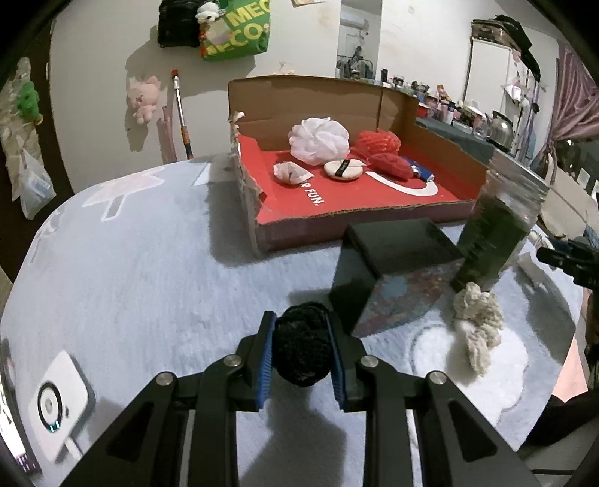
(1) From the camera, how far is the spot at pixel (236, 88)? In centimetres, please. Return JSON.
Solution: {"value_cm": 27.6}
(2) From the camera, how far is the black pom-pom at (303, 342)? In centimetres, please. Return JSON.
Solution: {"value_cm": 9.4}
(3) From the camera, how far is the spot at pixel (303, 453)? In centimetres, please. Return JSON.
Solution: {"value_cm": 9.0}
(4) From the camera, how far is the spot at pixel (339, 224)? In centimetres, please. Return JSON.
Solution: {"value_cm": 18.7}
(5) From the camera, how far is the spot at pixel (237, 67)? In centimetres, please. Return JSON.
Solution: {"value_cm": 86.2}
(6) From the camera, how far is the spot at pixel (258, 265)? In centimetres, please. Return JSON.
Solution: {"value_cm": 18.2}
